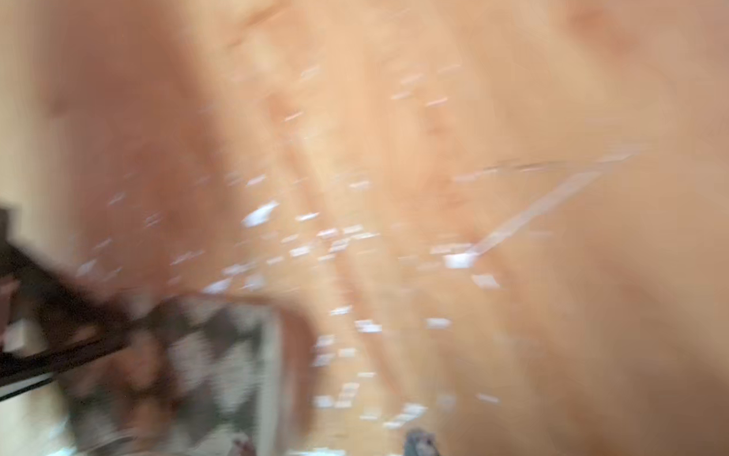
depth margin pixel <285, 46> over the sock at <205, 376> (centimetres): 10
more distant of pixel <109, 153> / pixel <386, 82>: pixel <386, 82>
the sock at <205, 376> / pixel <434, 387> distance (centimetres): 14
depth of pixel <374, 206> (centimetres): 28
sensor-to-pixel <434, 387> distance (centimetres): 24
